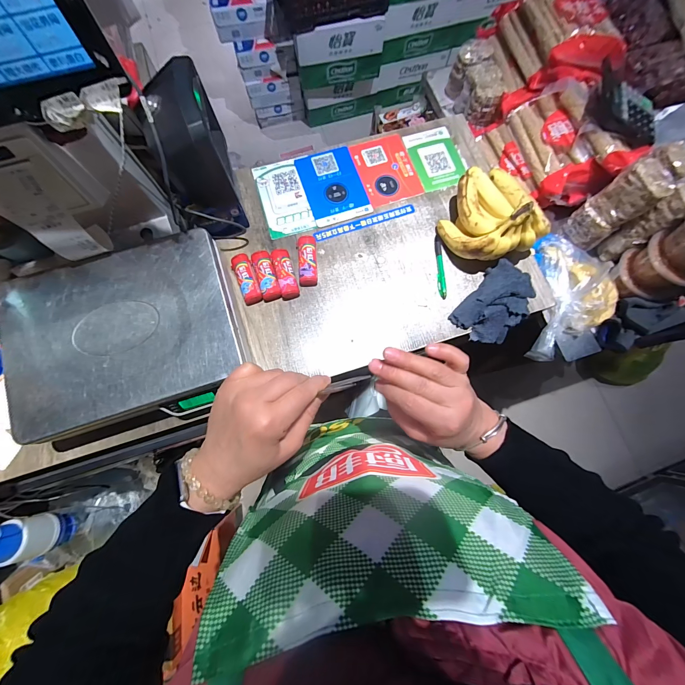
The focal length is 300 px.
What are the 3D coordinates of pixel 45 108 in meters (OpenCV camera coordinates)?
(-0.284, -0.224, 0.285)

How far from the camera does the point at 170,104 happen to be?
40.1 centimetres

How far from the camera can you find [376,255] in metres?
0.603

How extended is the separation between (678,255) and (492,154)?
16.27 inches

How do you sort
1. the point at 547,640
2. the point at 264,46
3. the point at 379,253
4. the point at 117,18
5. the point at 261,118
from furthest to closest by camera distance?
the point at 261,118, the point at 264,46, the point at 379,253, the point at 117,18, the point at 547,640

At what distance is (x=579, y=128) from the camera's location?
0.585 m

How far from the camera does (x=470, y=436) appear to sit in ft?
1.036

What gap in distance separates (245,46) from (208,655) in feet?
6.559

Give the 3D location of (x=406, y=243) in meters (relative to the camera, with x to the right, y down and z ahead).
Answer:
(0.130, -0.203, 0.610)

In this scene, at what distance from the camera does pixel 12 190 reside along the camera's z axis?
368mm

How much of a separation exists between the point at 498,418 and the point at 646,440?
1764mm

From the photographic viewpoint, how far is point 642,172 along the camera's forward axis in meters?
0.515

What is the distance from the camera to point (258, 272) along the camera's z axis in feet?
1.830

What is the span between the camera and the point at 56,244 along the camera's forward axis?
0.428 meters

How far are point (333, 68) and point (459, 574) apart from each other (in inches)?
76.32

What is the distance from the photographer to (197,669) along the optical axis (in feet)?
0.499

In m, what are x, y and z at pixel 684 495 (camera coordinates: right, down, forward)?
(1.385, 0.621, 1.207)

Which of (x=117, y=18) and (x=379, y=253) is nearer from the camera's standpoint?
(x=117, y=18)

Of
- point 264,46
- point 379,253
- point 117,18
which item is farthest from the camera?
point 264,46

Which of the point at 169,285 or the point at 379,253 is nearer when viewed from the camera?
the point at 169,285

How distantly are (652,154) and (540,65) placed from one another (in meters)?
0.309

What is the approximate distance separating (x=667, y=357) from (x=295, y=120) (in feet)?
7.800
